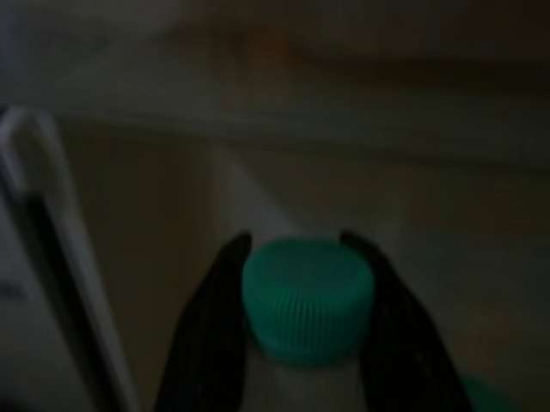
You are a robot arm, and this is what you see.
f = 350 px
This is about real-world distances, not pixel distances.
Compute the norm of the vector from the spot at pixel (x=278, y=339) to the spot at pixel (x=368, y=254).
1.2 in.
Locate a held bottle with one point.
(x=308, y=296)
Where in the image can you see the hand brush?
Hand brush not found.
